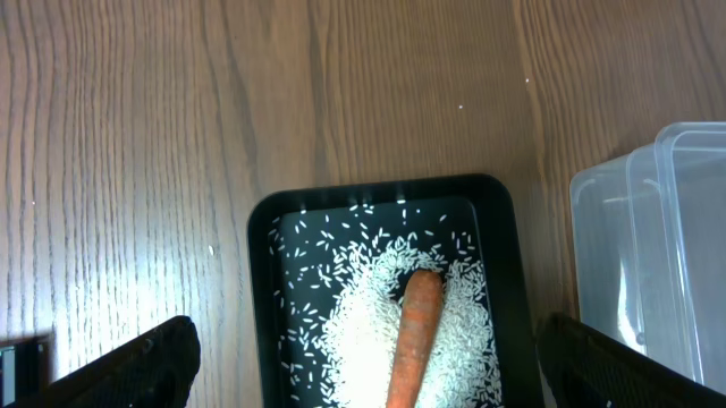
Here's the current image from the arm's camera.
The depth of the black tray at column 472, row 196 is 29.7 cm.
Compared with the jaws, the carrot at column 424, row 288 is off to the right.
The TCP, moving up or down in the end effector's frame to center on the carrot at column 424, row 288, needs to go 9.5 cm down.
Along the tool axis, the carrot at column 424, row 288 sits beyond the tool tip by 13.7 cm.
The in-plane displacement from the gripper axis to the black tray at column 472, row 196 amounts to 8.7 cm right and 5.3 cm down.
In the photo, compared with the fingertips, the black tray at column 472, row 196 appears higher.
